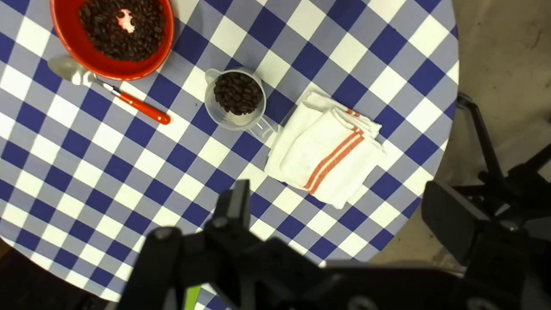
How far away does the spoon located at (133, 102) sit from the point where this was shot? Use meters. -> I'd estimate 0.506 meters.
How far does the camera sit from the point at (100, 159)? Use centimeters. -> About 56.1 centimeters from the camera.
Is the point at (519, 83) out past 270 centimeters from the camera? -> No.
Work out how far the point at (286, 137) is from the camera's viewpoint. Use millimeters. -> 512 millimeters, roughly.
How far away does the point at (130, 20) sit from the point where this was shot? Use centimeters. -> 46.1 centimeters from the camera.
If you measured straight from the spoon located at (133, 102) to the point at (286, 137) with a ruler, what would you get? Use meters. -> The distance is about 0.252 meters.
